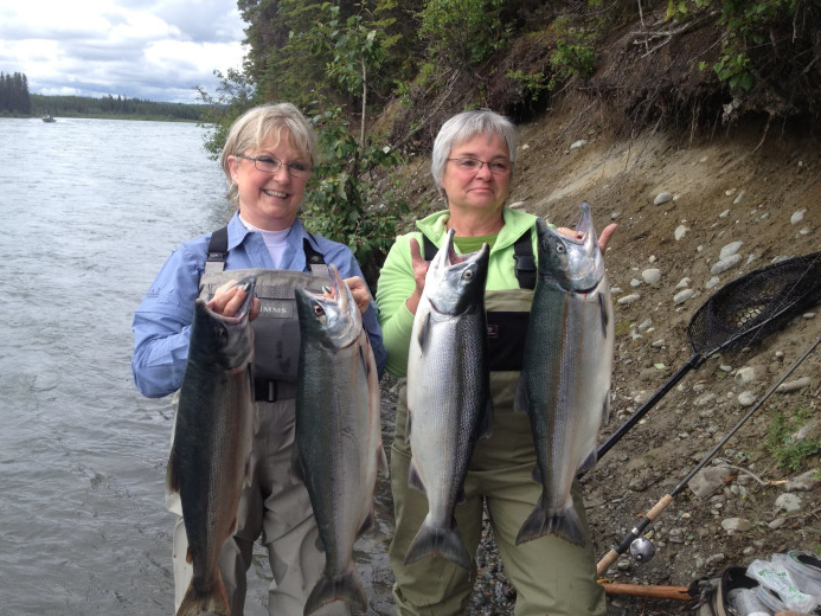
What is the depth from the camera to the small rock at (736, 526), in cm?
429.7
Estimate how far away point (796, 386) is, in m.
4.89
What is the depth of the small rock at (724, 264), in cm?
642.6
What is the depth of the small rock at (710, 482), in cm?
467.6
